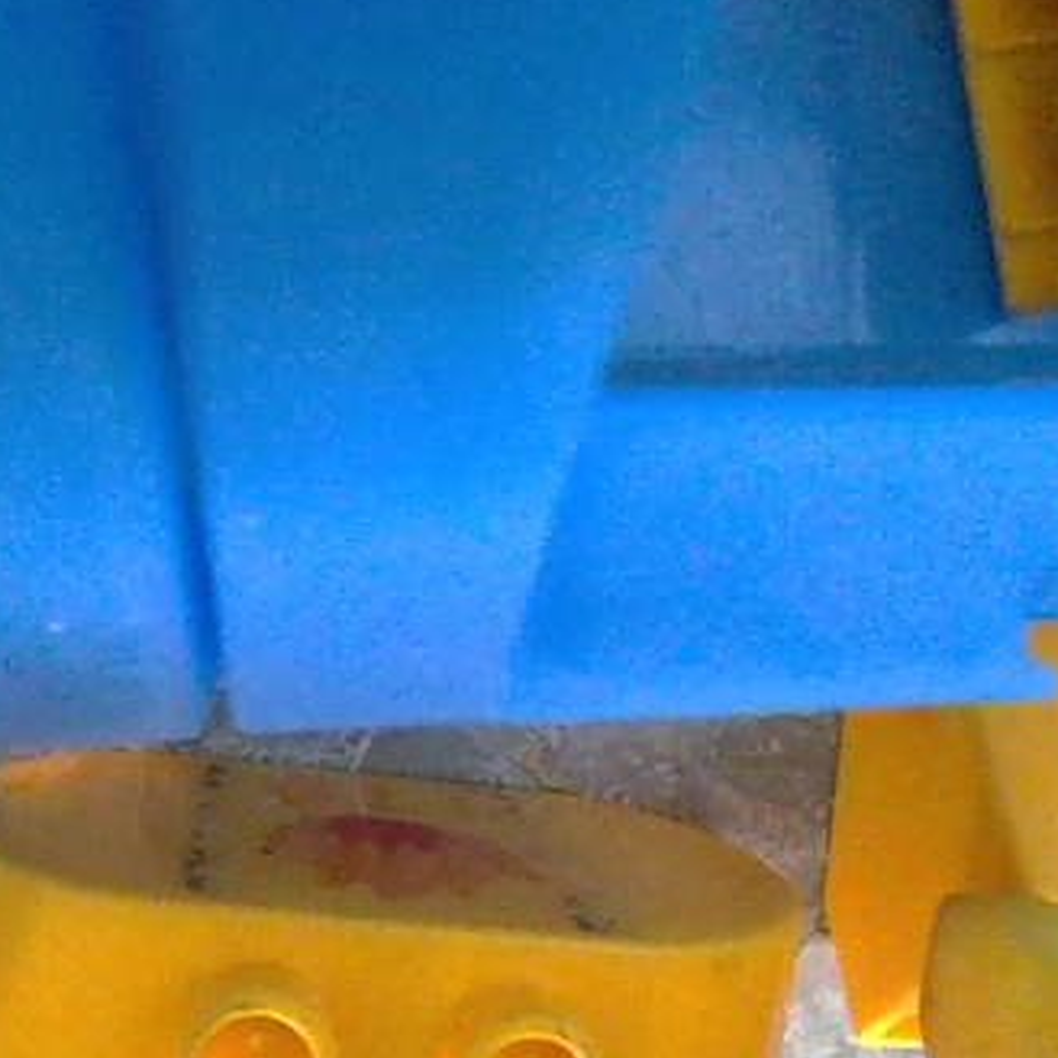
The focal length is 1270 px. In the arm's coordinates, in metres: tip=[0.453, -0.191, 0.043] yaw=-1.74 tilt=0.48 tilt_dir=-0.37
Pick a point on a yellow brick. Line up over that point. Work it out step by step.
Yellow brick: pixel (282, 1017)
Spot straight below the gripper: (404, 971)
Gap right in the image ≈ -0.009 m
Gap up in the image ≈ 0.004 m
Image right, in the arm's axes = (cos(yaw), sin(yaw)) = (cos(-1.74), sin(-1.74)) = (-0.168, -0.986)
Image up, in the arm's axes = (-sin(yaw), cos(yaw)) = (0.986, -0.168)
Move = gap right × image right + gap up × image up = -0.009 × (-0.168, -0.986) + 0.004 × (0.986, -0.168) = (0.005, 0.008) m
New position = tip + move = (0.453, -0.191) + (0.005, 0.008) = (0.458, -0.183) m
Length of the move = √(0.005² + 0.008²) = 0.009 m
Lined up before the move (within 0.02 m)? 0.009 < 0.02, so yes
